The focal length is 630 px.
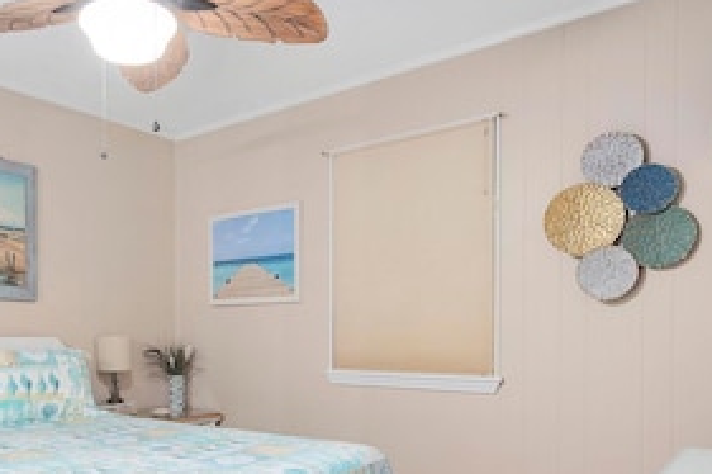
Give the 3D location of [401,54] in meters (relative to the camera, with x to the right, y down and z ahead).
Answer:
(0.19, -0.90, 3.51)

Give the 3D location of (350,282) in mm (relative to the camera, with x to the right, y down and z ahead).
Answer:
(-59, 286, 3661)

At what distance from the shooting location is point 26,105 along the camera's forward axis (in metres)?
3.60

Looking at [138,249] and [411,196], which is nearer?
[411,196]

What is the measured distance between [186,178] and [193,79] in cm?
100

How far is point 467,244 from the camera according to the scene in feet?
10.9

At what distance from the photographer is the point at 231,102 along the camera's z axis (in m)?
4.03

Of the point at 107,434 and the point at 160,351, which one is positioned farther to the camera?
the point at 160,351

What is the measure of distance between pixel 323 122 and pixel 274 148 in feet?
1.22

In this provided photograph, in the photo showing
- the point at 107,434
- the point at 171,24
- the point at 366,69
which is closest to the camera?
the point at 171,24

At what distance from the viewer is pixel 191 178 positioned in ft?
14.6

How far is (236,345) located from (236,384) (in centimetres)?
25

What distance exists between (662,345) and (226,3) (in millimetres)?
2173

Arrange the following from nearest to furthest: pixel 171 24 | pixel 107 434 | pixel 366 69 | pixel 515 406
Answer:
1. pixel 171 24
2. pixel 107 434
3. pixel 515 406
4. pixel 366 69

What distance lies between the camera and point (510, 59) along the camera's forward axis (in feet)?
10.9

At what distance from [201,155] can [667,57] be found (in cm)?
274

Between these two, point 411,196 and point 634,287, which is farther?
point 411,196

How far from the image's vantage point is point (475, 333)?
3.24 meters

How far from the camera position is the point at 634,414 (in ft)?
9.26

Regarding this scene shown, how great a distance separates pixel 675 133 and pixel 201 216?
277 cm

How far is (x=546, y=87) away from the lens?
3220mm

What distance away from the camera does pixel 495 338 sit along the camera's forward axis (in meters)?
3.17

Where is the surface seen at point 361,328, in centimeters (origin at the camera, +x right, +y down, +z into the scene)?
(0, 54, 359)
